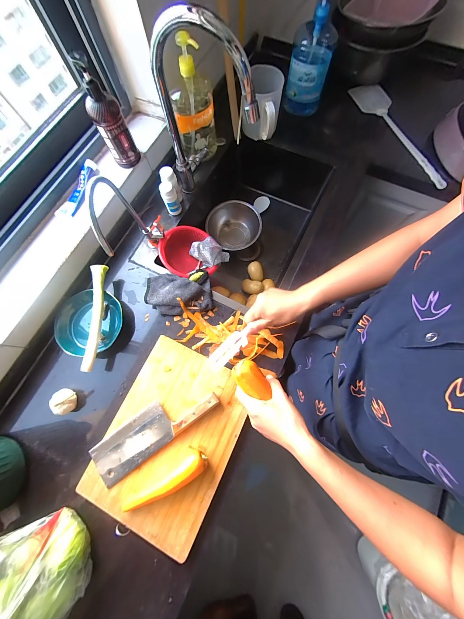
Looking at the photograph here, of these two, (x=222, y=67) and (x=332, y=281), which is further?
(x=222, y=67)

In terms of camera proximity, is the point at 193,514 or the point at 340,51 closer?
the point at 193,514

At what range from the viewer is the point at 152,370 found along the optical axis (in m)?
0.550

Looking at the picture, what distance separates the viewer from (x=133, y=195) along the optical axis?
0.667m

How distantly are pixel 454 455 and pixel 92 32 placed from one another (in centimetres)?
94.9

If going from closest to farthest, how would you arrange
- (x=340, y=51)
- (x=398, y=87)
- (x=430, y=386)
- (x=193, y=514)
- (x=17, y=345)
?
(x=430, y=386)
(x=193, y=514)
(x=17, y=345)
(x=340, y=51)
(x=398, y=87)

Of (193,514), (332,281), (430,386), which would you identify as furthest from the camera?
(193,514)

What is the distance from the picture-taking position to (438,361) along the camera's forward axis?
201 millimetres

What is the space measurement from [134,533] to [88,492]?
0.424 feet

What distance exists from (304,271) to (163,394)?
47.9 centimetres

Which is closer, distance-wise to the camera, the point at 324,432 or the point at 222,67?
the point at 324,432

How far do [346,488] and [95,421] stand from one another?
1.756 ft

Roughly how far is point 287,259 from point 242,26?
2.791ft

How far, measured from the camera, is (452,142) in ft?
2.290

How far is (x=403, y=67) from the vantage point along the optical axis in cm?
85.5

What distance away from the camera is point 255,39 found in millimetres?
836

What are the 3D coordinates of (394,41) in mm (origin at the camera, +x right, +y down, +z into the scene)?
(499, -821, 688)

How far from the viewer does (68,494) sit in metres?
0.503

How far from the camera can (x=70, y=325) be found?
0.581m

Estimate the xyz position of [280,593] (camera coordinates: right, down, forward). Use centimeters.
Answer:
(21.7, 127.9, 101.1)

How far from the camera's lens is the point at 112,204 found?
0.605 metres

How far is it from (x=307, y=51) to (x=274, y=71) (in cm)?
10.0

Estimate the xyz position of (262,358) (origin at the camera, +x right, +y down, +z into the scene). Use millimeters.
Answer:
(76, 121, 555)
